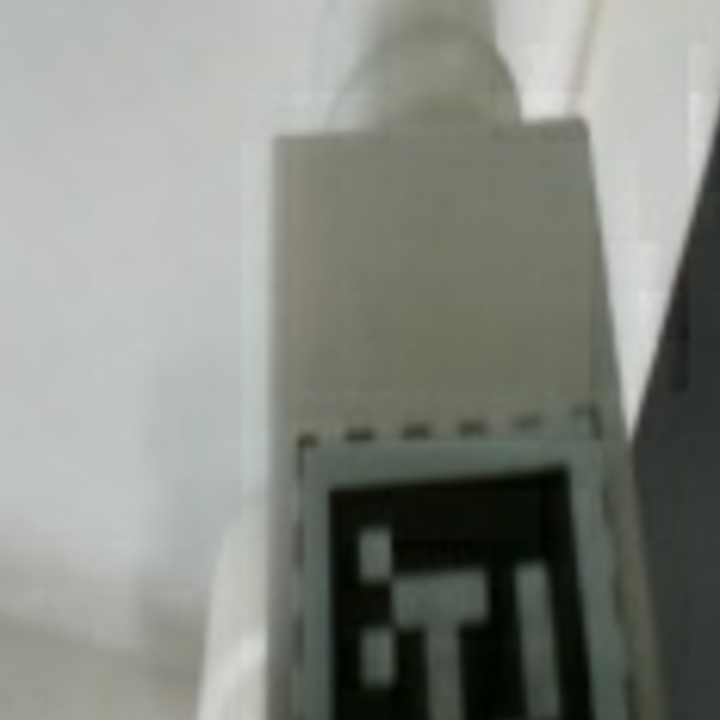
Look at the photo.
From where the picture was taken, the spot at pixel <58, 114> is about 0.176 m away.
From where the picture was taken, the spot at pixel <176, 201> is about 0.181 m away.
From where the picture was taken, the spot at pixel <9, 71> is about 0.173 m away.
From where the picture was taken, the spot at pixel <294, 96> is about 0.175 m away.
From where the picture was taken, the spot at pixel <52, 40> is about 0.171 m away.
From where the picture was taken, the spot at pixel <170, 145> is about 0.178 m away.
